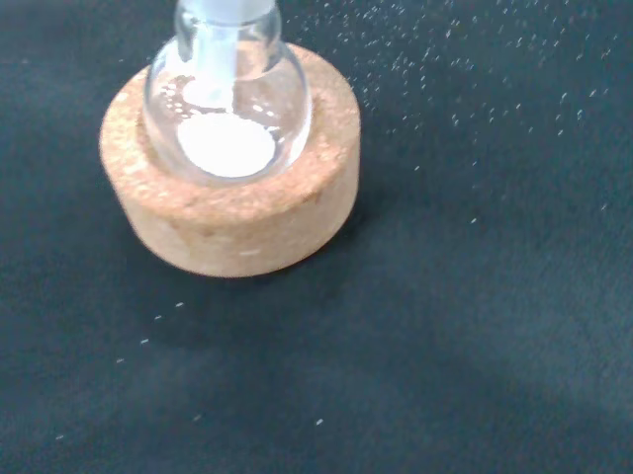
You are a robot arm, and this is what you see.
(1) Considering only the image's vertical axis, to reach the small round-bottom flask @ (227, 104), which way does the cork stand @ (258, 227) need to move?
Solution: Up.
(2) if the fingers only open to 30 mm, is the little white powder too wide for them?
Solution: Nope.
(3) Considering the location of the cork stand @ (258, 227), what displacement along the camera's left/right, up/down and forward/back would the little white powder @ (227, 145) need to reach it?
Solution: 9 mm to the right, 23 mm down and 3 mm back.
